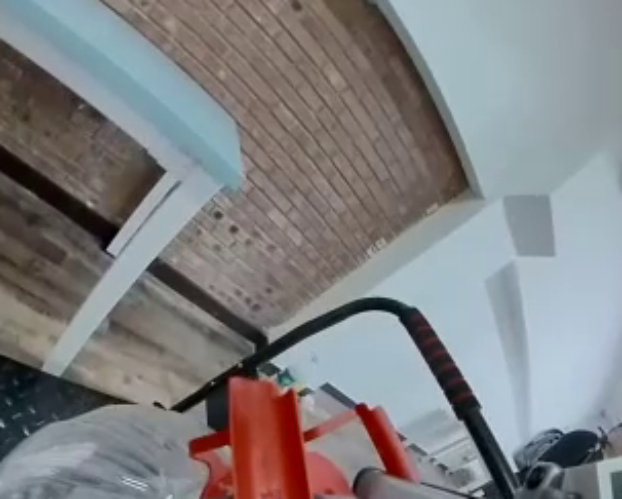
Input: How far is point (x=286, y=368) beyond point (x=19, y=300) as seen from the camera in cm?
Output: 79 cm
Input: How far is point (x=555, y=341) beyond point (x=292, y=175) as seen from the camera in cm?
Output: 88 cm
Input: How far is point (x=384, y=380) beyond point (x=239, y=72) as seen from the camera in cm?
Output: 104 cm
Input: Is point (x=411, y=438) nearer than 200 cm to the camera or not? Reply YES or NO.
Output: NO
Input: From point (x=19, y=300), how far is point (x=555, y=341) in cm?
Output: 330 cm
